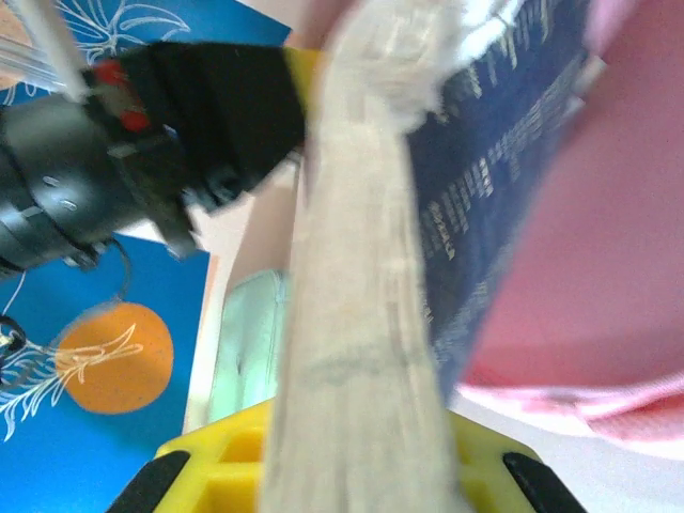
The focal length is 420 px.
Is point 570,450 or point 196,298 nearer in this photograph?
point 570,450

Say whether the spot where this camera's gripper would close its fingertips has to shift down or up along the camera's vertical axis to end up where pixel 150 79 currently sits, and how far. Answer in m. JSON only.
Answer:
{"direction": "up", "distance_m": 0.087}

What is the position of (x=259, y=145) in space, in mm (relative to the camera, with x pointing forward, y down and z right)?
(157, -41, -30)

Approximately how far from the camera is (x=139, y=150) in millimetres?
126

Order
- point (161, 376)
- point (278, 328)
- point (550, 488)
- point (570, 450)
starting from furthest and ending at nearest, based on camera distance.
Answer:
1. point (161, 376)
2. point (278, 328)
3. point (570, 450)
4. point (550, 488)

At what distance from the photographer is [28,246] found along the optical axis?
146 millimetres

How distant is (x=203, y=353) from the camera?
2.262 feet

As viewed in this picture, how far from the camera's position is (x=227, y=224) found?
29.99 inches

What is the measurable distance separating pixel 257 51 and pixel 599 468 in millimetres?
290

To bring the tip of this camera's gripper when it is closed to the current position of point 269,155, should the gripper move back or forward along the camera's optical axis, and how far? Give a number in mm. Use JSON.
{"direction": "forward", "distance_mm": 66}

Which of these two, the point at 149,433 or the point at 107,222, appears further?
the point at 149,433

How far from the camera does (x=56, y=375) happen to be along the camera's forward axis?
58.1 centimetres

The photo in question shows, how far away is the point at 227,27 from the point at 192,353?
49.4cm

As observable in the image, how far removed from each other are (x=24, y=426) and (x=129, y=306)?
0.659 ft

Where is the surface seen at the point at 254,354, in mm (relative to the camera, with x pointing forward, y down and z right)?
(541, 129, -108)

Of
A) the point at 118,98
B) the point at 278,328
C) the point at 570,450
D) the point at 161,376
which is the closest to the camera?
the point at 118,98

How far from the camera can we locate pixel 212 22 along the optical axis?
0.571 meters

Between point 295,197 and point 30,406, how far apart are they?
54.0cm

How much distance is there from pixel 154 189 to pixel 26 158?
4.6 centimetres

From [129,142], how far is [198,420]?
0.632 metres

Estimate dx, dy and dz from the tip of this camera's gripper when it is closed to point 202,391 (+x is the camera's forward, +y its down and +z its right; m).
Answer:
(0.581, 0.187, -0.222)

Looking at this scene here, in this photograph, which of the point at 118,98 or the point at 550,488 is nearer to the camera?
the point at 550,488

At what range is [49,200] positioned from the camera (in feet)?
0.459

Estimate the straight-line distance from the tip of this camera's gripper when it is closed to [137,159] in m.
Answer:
0.094

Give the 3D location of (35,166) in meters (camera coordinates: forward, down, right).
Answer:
(0.136, -0.029, -0.099)

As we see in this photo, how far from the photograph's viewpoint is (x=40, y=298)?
0.593 meters

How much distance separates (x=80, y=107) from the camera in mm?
136
